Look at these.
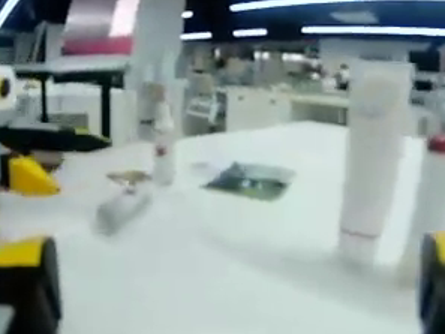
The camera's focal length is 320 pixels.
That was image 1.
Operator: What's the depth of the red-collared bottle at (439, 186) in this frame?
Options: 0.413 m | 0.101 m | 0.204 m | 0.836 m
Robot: 0.204 m
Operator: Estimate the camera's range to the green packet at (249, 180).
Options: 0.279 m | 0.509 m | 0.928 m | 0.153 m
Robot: 0.509 m
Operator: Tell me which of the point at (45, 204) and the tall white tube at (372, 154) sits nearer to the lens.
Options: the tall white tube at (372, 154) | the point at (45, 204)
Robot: the tall white tube at (372, 154)
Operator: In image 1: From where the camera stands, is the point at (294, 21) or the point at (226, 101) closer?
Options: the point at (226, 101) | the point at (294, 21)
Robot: the point at (226, 101)
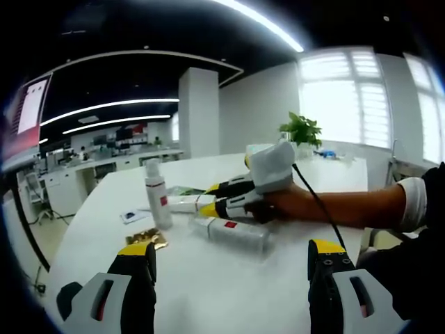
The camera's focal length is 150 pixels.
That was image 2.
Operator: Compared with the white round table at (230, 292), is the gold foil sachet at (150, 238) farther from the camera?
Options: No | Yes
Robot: Yes
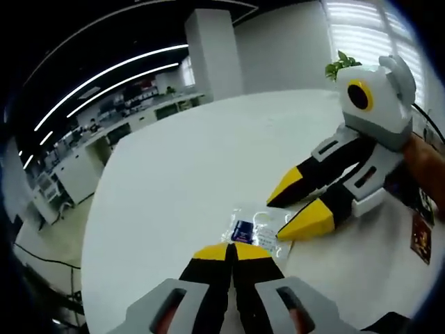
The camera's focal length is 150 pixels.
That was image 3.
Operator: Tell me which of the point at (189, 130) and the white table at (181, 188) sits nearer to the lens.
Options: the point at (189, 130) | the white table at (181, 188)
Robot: the white table at (181, 188)
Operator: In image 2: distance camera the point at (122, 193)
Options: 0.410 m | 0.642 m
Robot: 0.410 m
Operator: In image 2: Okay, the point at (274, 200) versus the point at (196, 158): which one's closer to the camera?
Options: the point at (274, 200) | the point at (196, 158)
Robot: the point at (274, 200)
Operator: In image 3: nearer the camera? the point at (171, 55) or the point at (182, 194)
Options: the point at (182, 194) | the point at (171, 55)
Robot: the point at (182, 194)
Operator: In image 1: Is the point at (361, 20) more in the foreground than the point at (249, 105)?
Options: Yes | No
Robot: No
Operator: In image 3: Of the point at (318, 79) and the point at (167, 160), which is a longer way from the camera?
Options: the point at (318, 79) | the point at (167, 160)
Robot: the point at (318, 79)
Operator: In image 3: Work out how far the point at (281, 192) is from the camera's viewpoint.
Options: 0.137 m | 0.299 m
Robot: 0.137 m
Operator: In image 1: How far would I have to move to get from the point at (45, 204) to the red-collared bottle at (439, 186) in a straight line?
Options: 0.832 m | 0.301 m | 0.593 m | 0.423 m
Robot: 0.423 m
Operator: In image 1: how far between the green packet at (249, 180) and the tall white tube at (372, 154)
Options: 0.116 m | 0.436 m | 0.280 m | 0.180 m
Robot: 0.280 m
